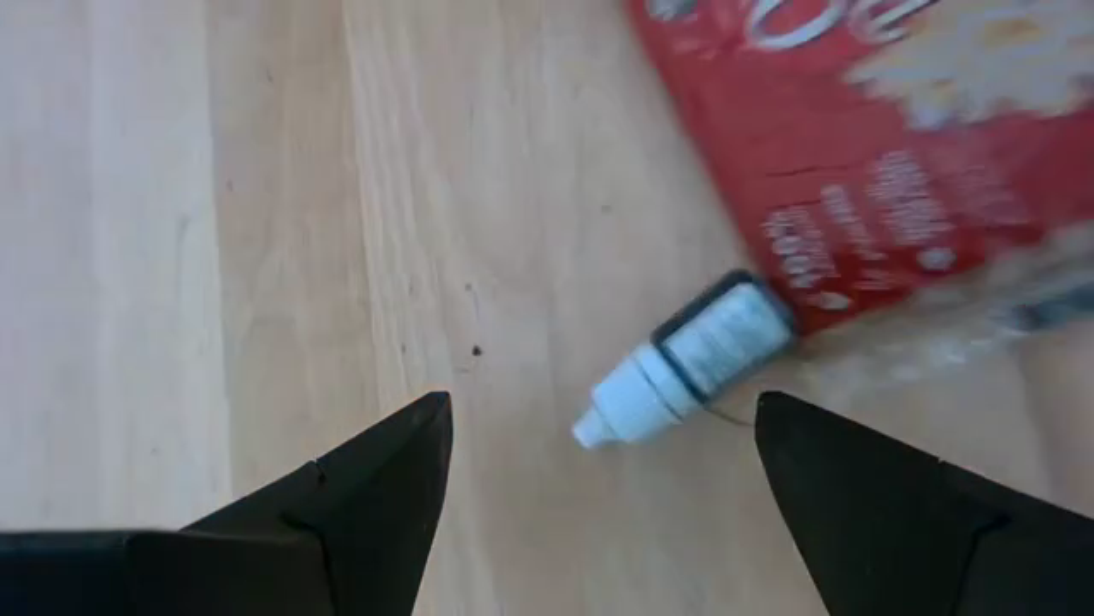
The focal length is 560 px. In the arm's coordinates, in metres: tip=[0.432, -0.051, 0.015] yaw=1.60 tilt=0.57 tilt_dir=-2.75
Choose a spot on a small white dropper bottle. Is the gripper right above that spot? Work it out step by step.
Small white dropper bottle: pixel (686, 358)
Going straight down, the gripper lands at: (606, 410)
Error right in the picture ≈ 0.016 m
Error up in the picture ≈ 0.011 m
Picture right, in the arm's axes = (cos(yaw), sin(yaw)) = (cos(1.60), sin(1.60)) = (-0.029, 1.000)
Picture up, in the arm's axes = (-sin(yaw), cos(yaw)) = (-1.000, -0.029)
Move = error right × picture right + error up × picture up = 0.016 × (-0.029, 1.000) + 0.011 × (-1.000, -0.029) = (-0.011, 0.016) m
New position = tip + move = (0.432, -0.051) + (-0.011, 0.016) = (0.421, -0.035) m
Length of the move = √((-0.011)² + 0.016²) = 0.019 m
Lined up (within 0.02 m)? 0.019 < 0.02, so yes
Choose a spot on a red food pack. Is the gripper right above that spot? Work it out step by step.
Red food pack: pixel (872, 139)
Going straight down, the gripper lands at: (606, 410)
Error right in the picture ≈ 0.052 m
Error up in the picture ≈ 0.050 m
Picture right, in the arm's axes = (cos(yaw), sin(yaw)) = (cos(1.60), sin(1.60)) = (-0.029, 1.000)
Picture up, in the arm's axes = (-sin(yaw), cos(yaw)) = (-1.000, -0.029)
Move = error right × picture right + error up × picture up = 0.052 × (-0.029, 1.000) + 0.050 × (-1.000, -0.029) = (-0.052, 0.051) m
New position = tip + move = (0.432, -0.051) + (-0.052, 0.051) = (0.380, 0.000) m
Length of the move = √((-0.052)² + 0.051²) = 0.073 m
Lined up (within 0.02 m)? 0.073 ≥ 0.02, so no
